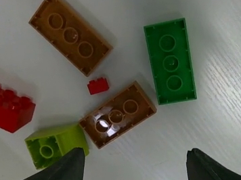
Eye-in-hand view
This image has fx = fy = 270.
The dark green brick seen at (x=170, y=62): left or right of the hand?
Hmm, right.
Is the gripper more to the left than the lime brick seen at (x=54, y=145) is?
no
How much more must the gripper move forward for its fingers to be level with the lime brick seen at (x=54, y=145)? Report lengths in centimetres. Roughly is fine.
6 cm.
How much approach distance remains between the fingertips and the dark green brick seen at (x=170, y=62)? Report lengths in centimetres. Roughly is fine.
9 cm ahead.
